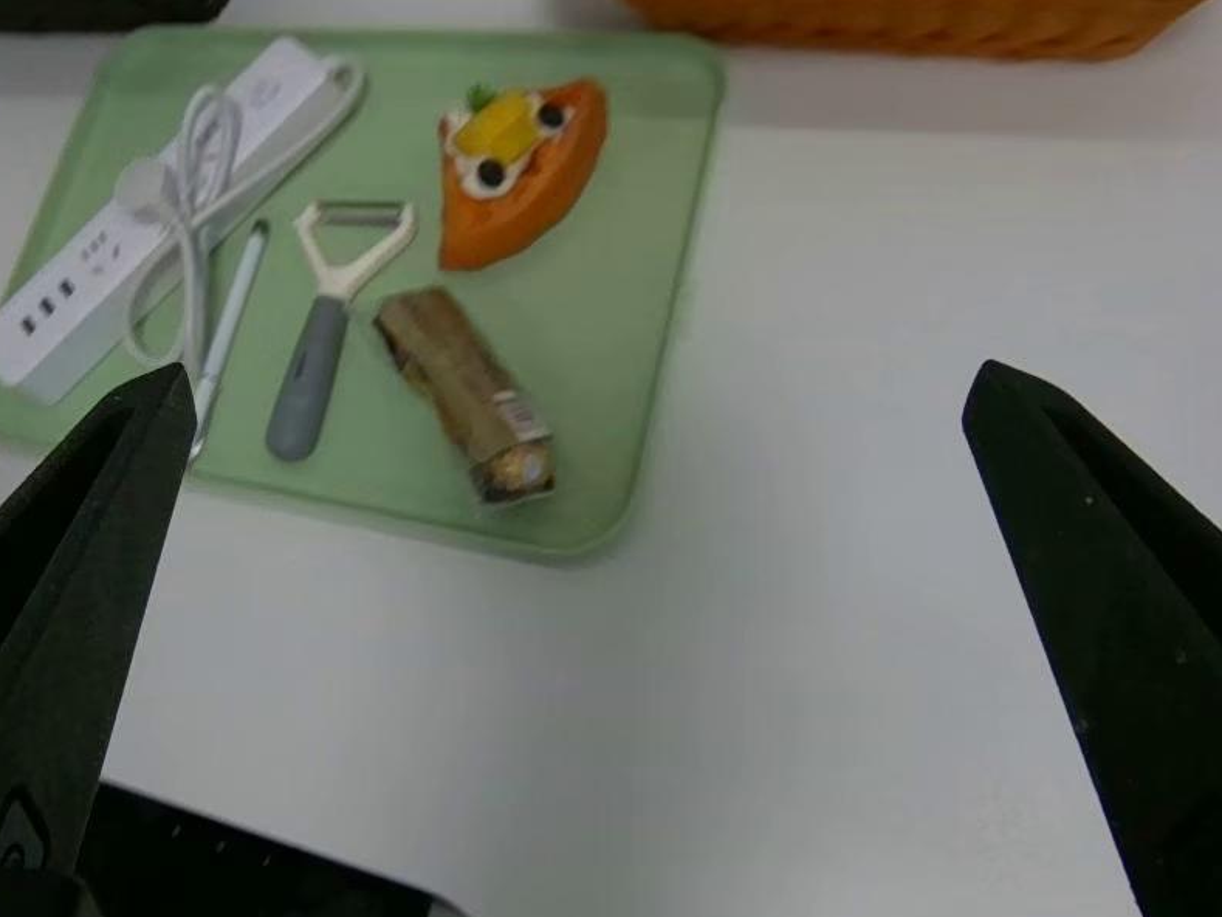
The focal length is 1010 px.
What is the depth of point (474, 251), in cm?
46.8
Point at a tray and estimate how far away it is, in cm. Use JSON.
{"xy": [567, 305], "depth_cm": 46.8}
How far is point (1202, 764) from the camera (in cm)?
7.5
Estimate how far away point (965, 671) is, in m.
0.375
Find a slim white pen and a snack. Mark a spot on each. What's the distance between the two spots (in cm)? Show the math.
Slim white pen: pixel (257, 236), depth: about 52.9 cm
Snack: pixel (443, 357), depth: about 44.2 cm
Difference in the image plane: about 12.4 cm
Depth difference = 52.9 - 44.2 = 8.7 cm
Straight-line distance = sqrt(difference in the image plane^2 + depth difference^2) = sqrt(12.4^2 + 8.7^2) = 15.1 cm
